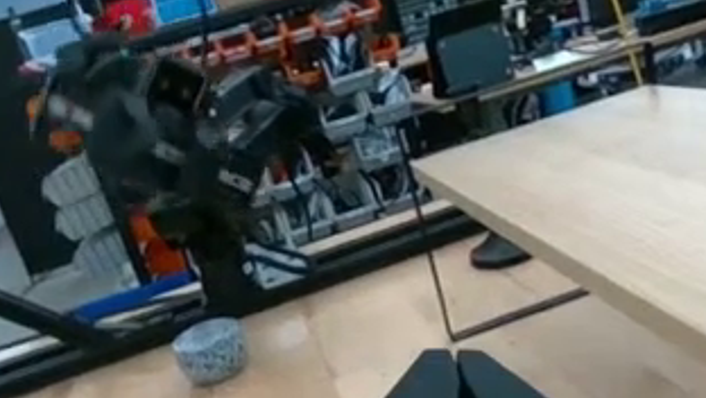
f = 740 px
Operator: Now determine: the spot at (596, 324) or the spot at (62, 367), which is farther from the camera?
Robot: the spot at (62, 367)
Operator: How far does the camera sit from the spot at (666, 1)? Report lengths in meters.
Robot: 2.92 m
Operator: Which is more close to camera, the spot at (437, 338) or the spot at (114, 283)?
Robot: the spot at (437, 338)
Operator: What's the range from the camera to the spot at (250, 290)? Report lengths in meters.
Robot: 0.76 m
